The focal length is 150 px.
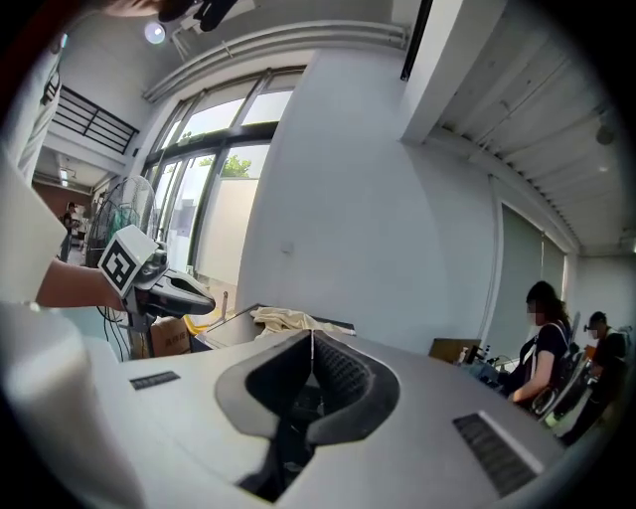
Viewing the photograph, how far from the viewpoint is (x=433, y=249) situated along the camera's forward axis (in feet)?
3.224

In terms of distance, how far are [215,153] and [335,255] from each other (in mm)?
2118

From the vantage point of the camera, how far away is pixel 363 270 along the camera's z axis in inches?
41.10

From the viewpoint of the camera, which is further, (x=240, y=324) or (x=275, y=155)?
(x=275, y=155)

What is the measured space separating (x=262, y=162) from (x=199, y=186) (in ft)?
3.163

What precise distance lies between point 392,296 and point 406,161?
1106mm

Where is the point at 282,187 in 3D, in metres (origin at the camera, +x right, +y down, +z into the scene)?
(-0.267, -0.551, 1.126)

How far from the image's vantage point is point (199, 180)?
1.605 metres

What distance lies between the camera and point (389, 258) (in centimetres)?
102.4

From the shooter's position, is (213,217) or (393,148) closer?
(393,148)

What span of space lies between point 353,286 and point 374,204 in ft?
2.068

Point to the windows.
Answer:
(214,119)

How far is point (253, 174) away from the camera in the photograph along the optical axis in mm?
1508

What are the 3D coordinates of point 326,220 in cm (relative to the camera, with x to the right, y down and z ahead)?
(7.7, -26.4, 108.2)

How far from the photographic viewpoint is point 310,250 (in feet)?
3.578

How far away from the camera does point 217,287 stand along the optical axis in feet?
4.989

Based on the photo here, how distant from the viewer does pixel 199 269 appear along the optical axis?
1563mm

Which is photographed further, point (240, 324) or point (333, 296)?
point (333, 296)
